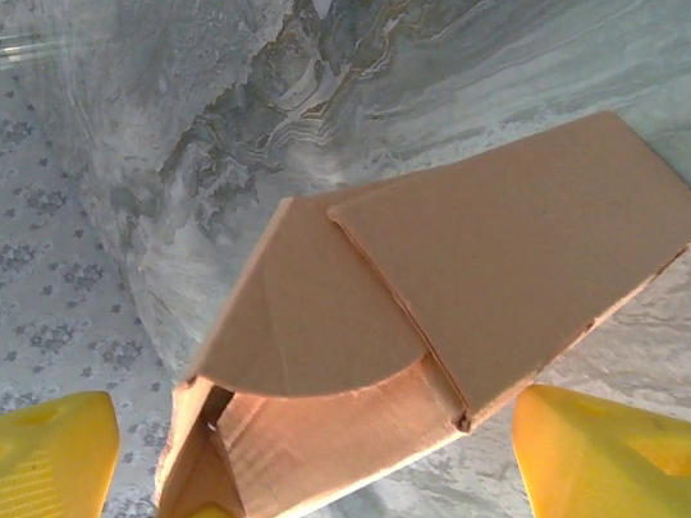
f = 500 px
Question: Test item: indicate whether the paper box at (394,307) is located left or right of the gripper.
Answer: Right

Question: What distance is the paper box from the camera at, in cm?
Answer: 8.5 cm

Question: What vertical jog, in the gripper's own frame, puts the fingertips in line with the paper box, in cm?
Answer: Up 2.3 cm

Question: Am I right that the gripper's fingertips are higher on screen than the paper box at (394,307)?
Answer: No

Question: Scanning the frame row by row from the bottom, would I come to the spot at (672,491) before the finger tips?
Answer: Yes

